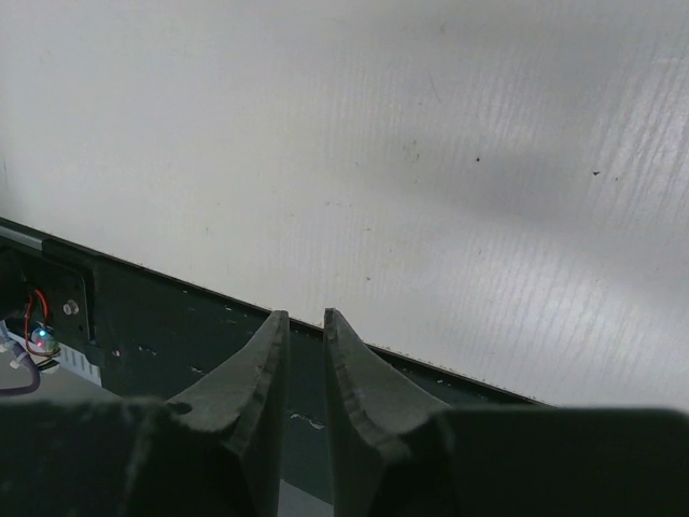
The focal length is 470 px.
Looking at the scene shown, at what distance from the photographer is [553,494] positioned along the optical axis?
0.030 m

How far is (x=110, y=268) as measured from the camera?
359mm

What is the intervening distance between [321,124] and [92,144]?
18.9cm

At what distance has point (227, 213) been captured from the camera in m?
0.298

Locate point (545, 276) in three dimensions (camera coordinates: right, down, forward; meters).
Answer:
(0.098, 0.009, 0.235)

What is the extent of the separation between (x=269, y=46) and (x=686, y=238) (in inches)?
8.78

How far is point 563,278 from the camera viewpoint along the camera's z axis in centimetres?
23.2

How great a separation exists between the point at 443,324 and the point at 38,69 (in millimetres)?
344

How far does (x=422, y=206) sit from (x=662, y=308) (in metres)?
0.119

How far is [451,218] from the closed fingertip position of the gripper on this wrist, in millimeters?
124

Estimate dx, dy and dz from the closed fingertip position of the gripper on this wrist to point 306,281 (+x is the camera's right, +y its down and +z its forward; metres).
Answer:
(-0.010, -0.004, 0.141)

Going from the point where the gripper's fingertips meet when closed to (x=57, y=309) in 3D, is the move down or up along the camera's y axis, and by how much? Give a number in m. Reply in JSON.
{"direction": "down", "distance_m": 0.028}

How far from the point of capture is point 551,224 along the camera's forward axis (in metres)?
0.227

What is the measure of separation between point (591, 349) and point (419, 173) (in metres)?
0.122

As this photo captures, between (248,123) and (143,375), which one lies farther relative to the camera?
(143,375)

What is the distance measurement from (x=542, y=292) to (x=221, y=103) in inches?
8.27

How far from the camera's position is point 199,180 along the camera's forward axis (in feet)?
0.981

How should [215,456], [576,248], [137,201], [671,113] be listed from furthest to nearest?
1. [137,201]
2. [576,248]
3. [671,113]
4. [215,456]

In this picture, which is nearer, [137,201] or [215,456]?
[215,456]

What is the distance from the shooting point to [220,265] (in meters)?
0.313

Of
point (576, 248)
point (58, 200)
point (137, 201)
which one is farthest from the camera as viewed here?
point (58, 200)

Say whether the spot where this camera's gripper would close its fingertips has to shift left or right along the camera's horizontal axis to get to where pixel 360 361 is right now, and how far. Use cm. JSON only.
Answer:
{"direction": "right", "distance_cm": 1.8}

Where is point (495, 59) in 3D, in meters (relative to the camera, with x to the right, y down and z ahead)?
(0.068, -0.091, 0.217)

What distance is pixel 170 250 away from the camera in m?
0.327

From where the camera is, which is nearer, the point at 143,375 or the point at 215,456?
the point at 215,456

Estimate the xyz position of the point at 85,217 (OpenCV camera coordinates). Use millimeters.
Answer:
(-209, -34, 353)

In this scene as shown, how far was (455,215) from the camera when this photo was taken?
243 millimetres
